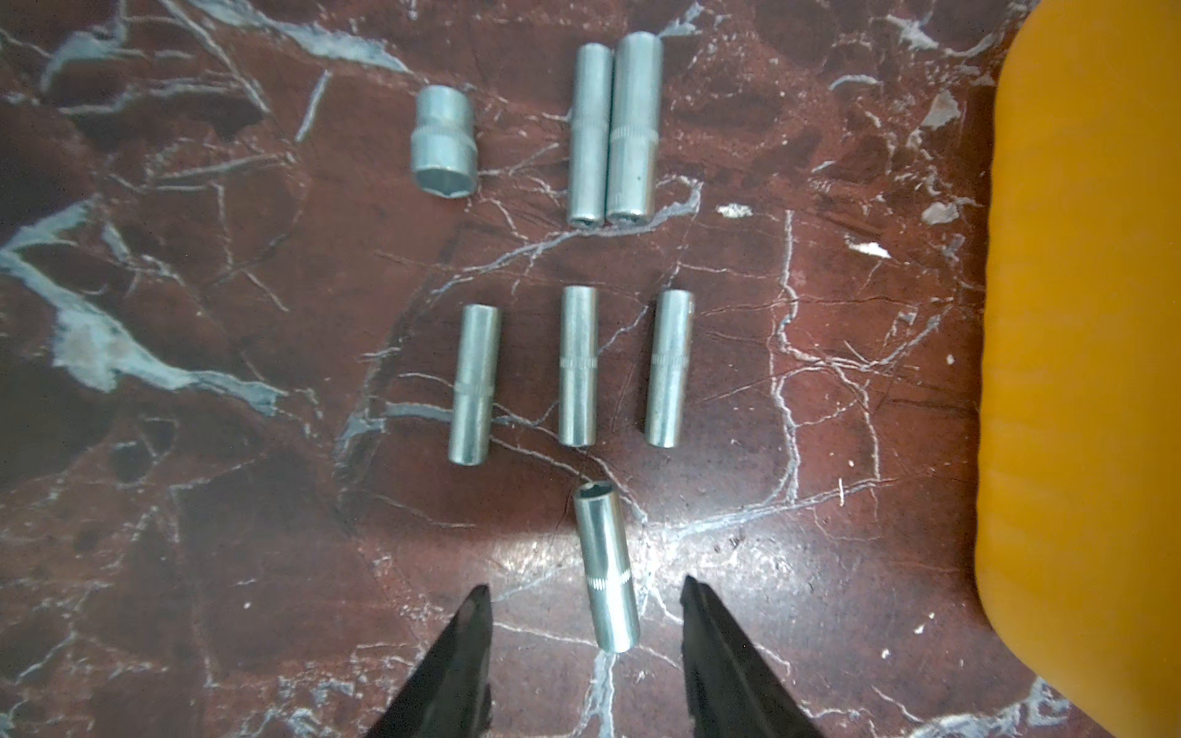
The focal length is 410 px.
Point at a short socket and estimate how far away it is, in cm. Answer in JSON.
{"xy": [445, 129], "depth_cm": 11.3}
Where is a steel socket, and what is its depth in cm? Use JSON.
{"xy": [641, 52], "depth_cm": 11.9}
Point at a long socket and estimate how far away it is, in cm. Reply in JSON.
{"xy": [596, 498], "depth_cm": 12.7}
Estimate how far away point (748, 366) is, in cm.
14.1
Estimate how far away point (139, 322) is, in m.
0.125
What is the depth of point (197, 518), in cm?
13.0
